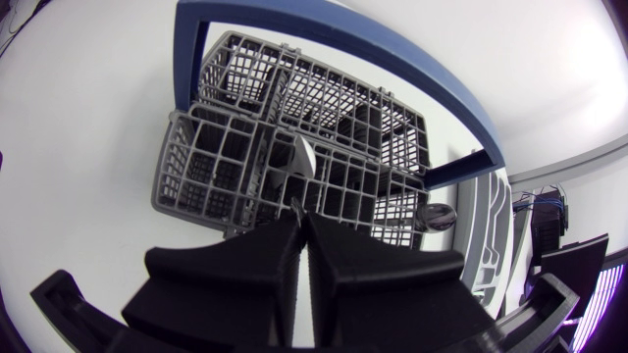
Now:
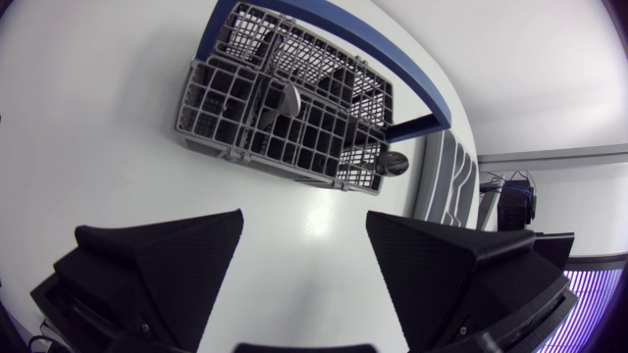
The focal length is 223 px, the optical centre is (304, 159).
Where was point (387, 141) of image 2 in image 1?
[426, 190]
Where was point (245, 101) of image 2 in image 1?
[243, 162]
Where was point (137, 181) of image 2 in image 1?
[136, 246]
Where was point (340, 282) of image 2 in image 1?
hidden
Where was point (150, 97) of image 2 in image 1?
[145, 152]
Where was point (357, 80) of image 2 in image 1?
[383, 117]
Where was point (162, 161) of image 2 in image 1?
[162, 225]
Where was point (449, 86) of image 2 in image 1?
hidden
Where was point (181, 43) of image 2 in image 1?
hidden
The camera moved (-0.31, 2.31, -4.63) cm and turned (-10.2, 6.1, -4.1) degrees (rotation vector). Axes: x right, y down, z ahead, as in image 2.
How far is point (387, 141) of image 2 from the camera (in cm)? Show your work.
Same point in image 1: (426, 190)
Lens distortion: too large to triangulate
Depth ≈ 24.8 cm
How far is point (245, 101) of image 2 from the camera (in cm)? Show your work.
Same point in image 1: (243, 162)
Lens distortion: small
Corrected for the turn = (243, 162) rotated by (10.2, -6.1, 4.1) degrees = (217, 116)
Shift in x = 217 - 245 = -28 px
Pixels from centre = 217 - 304 = -87 px
Depth = (focal length · move right - pixels from centre · move ahead) / shift = (223 · (-0.31) - (-87) · (-4.63)) / (-28) = (-69.13 - 402.81) / (-28) = -471.94 / (-28) = 16.9 cm
